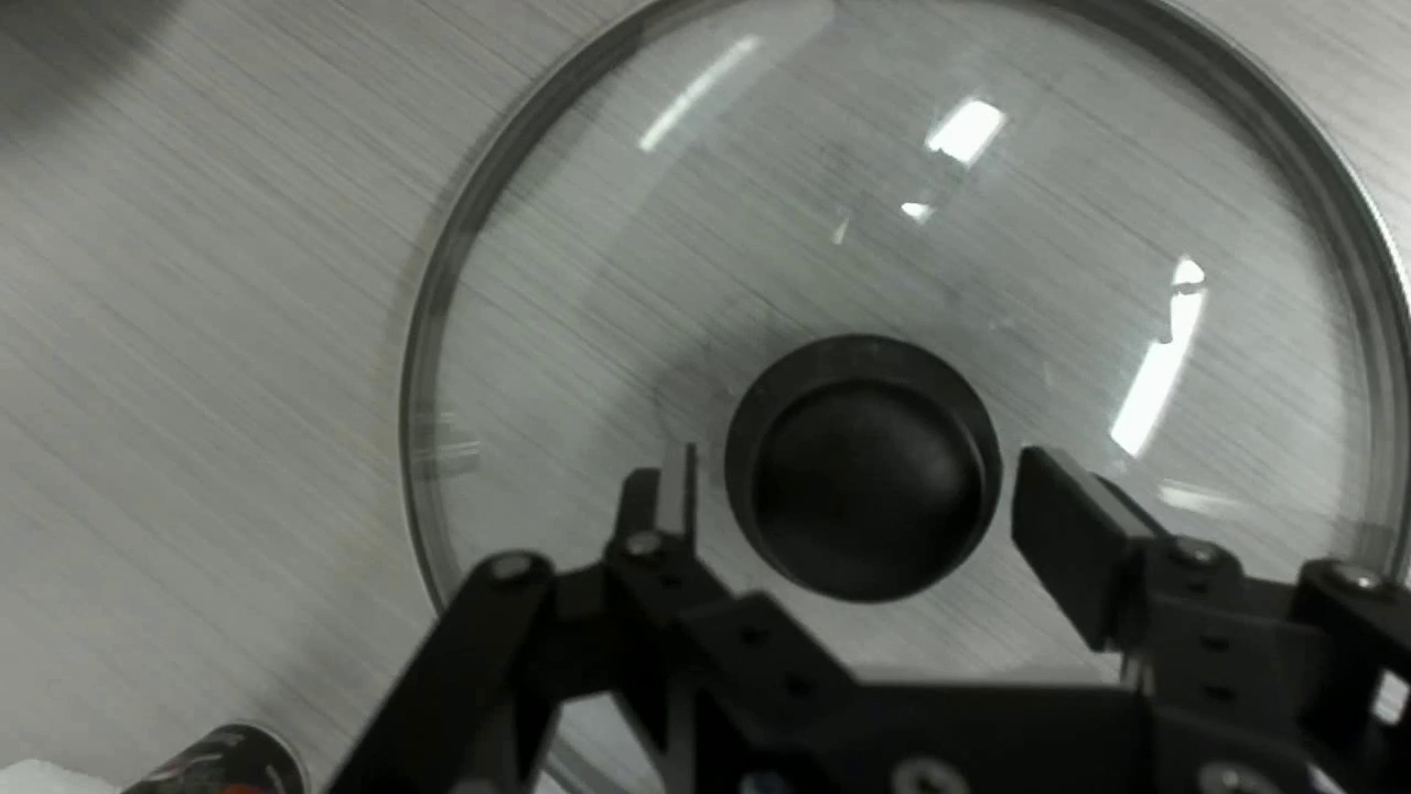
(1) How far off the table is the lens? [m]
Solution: 0.218
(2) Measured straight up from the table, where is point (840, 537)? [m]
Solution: 0.046
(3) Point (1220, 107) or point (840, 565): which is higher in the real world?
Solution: point (840, 565)
